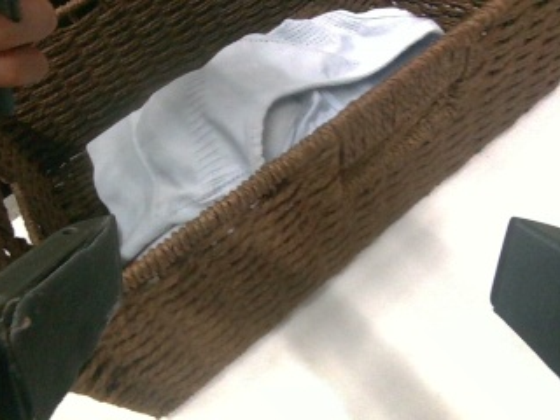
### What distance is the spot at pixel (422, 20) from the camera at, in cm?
~28.7 cm

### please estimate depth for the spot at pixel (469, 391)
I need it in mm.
~195 mm

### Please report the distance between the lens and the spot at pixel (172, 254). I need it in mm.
~138 mm

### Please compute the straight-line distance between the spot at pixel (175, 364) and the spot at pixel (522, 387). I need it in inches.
~6.8 in

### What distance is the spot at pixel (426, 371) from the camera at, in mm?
~204 mm

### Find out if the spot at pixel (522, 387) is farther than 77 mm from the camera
yep

